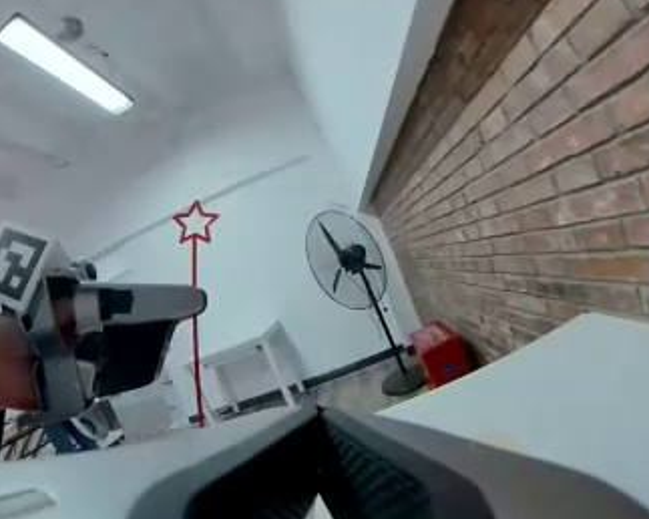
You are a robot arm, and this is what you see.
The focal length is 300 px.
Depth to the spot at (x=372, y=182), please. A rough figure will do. The spot at (x=372, y=182) sits about 187 centimeters away.
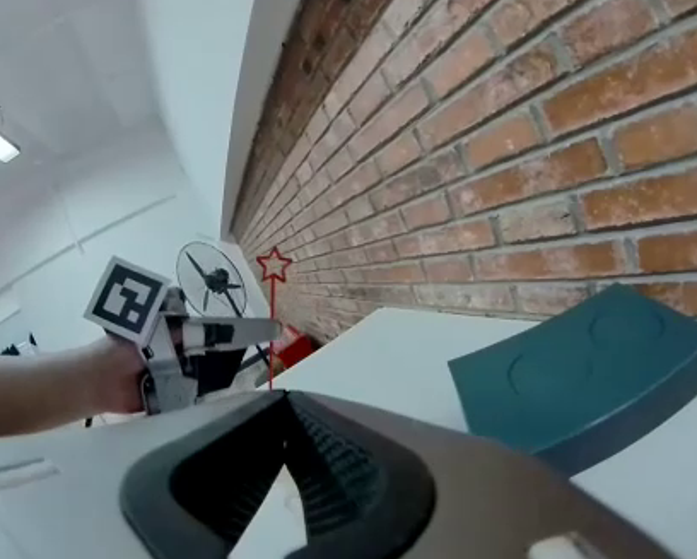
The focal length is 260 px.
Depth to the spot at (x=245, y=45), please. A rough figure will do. The spot at (x=245, y=45) sits about 37 centimeters away.
